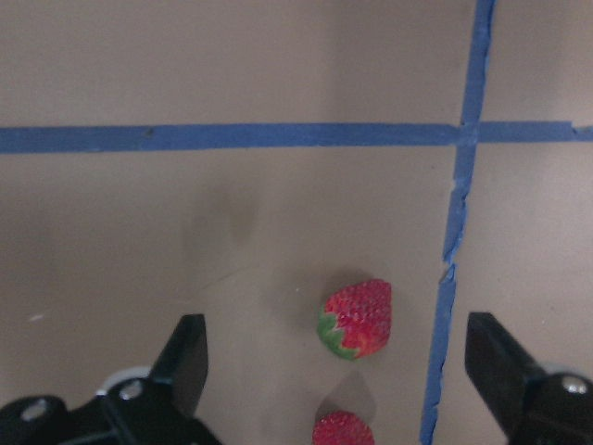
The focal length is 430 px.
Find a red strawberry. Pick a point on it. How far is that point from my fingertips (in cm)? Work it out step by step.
Where the fingertips would meet: pixel (335, 326), depth ≈ 15.9 cm
Red strawberry: pixel (355, 317), depth ≈ 18.2 cm
Forward = object depth - fingertip depth = 18.2 - 15.9 = 2.3 cm
Right of the fingertips ≈ 1.0 cm
Down from the fingertips ≈ 0.2 cm
Straight-line distance = √(forward² + right² + down²) = √(2.3² + 1.0² + 0.2²) = 2.5 cm
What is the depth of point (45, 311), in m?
0.18
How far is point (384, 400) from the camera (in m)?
0.23
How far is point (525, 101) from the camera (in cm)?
19.6
